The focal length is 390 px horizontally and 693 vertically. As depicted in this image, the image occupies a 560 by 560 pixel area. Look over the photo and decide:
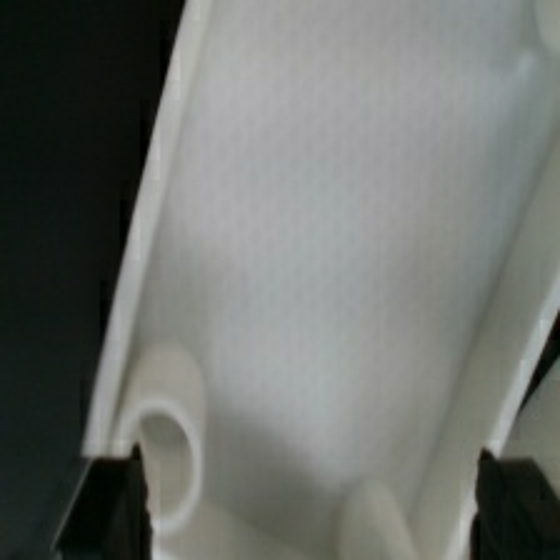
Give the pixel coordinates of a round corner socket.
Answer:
[171,456]

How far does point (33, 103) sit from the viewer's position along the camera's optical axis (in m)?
0.148

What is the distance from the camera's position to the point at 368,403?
186 millimetres

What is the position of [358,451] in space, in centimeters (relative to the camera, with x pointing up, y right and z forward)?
(-4.7, 3.6, 19.0)

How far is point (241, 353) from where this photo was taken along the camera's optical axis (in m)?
0.174

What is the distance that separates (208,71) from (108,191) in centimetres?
4.8

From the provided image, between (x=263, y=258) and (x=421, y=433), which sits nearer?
(x=263, y=258)

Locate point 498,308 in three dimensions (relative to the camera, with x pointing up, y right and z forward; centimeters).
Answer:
(-0.8, 9.5, 17.5)

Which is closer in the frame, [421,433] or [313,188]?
[313,188]

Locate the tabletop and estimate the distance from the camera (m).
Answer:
[351,226], 0.169 m

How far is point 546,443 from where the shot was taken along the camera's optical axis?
18.4cm

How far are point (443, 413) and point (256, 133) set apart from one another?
0.380ft

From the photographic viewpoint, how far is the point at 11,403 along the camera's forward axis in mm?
169

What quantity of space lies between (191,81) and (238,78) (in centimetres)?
1.8

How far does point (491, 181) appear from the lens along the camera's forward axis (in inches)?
6.74

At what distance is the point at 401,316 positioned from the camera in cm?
17.9

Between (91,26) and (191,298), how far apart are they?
69mm

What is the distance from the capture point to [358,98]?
0.159 meters

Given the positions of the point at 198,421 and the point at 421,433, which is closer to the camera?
the point at 198,421
